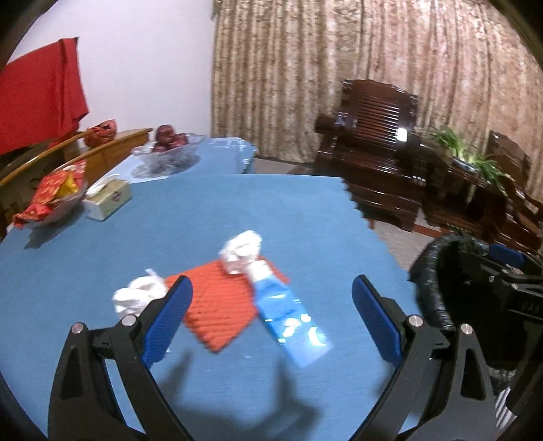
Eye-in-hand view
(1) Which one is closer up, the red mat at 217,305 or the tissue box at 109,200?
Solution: red mat
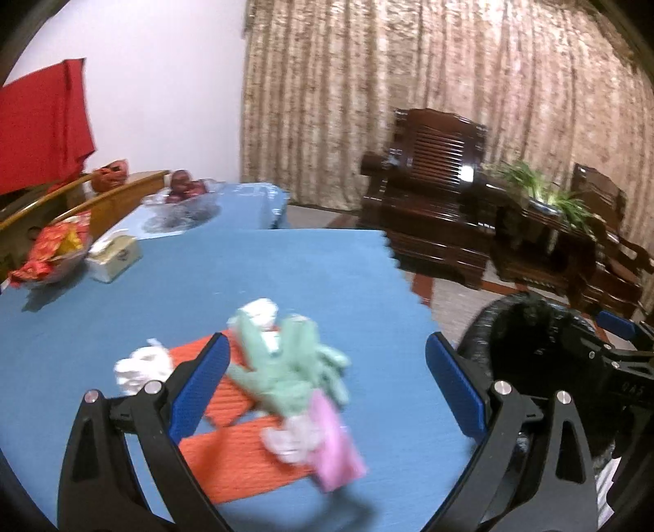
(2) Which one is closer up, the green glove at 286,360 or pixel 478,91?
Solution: green glove at 286,360
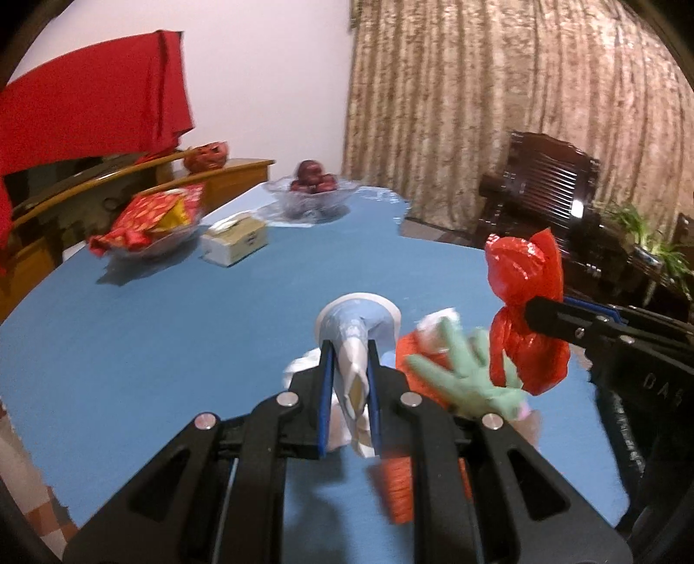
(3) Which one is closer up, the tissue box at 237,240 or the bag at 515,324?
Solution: bag
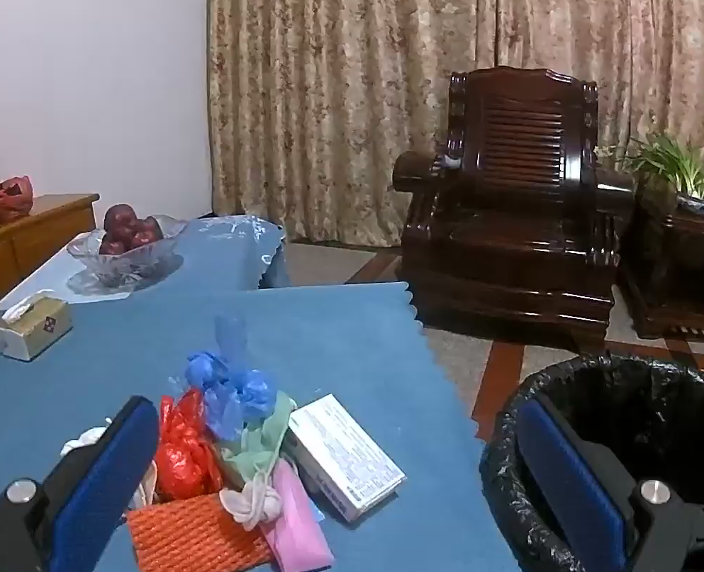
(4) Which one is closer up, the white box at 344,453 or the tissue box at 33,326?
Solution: white box
